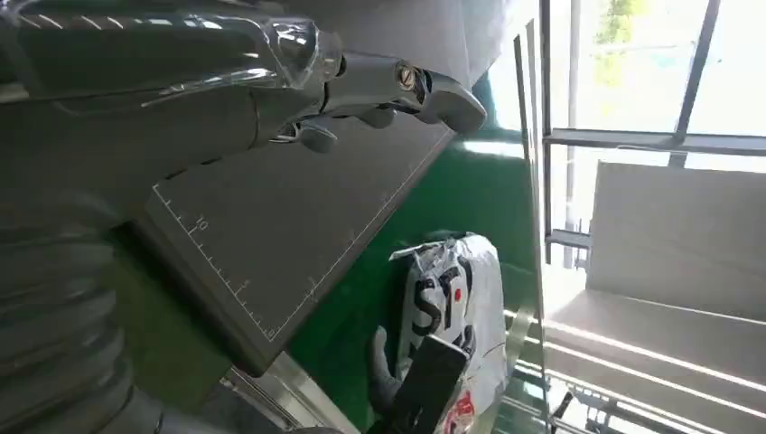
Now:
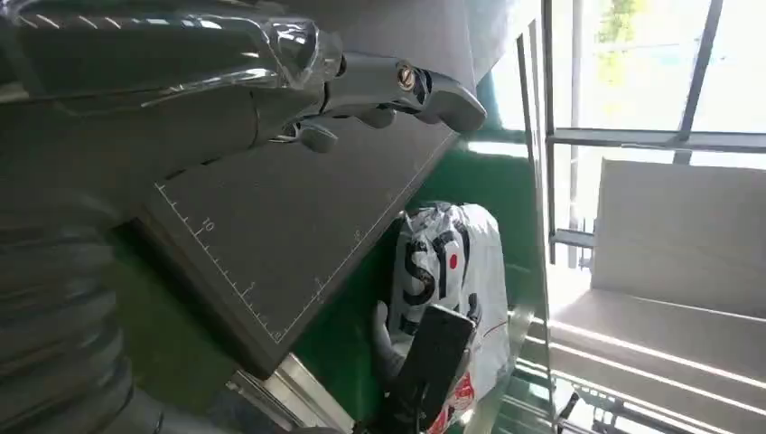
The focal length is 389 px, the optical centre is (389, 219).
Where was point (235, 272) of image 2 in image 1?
[229, 271]
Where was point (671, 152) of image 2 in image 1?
[667, 154]
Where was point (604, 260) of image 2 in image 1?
[600, 261]
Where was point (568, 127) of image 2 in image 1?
[565, 127]
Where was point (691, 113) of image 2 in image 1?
[687, 115]
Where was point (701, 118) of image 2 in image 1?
[696, 120]
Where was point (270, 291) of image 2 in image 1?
[264, 290]
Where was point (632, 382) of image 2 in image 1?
[625, 382]
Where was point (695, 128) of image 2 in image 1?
[690, 130]
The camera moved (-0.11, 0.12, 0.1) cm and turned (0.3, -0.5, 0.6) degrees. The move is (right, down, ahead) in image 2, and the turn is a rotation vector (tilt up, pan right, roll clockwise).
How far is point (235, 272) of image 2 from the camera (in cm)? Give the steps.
In image 1: (229, 271)
Lens distortion: small
With the camera's turn undone = (229, 271) rotated by (-0.3, 0.5, -0.6) degrees = (233, 275)
Disparity in y = 275 - 272 = 3 px, too small to triangulate
Depth by eye ~ 19.6 cm
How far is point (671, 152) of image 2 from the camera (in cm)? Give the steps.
In image 1: (667, 154)
Lens distortion: small
With the camera's turn undone = (667, 154) rotated by (-0.3, 0.5, -0.6) degrees = (671, 153)
Disparity in y = 153 - 152 = 1 px, too small to triangulate
Depth by eye ~ 254.8 cm
